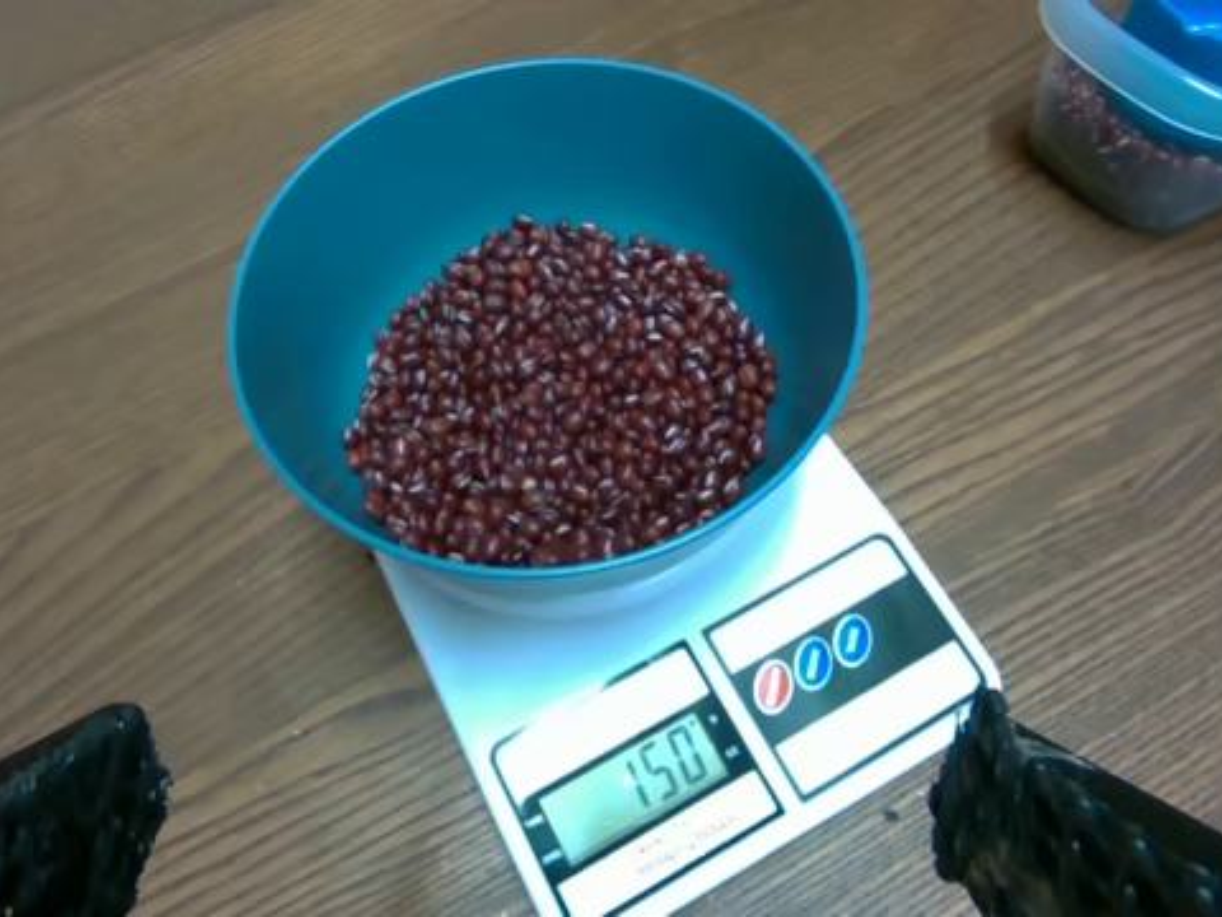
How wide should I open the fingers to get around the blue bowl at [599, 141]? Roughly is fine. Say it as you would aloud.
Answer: six inches
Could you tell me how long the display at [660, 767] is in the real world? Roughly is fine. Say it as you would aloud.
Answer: two inches
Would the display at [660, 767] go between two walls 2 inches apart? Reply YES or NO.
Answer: YES
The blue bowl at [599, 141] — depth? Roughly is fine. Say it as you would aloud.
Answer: eleven inches
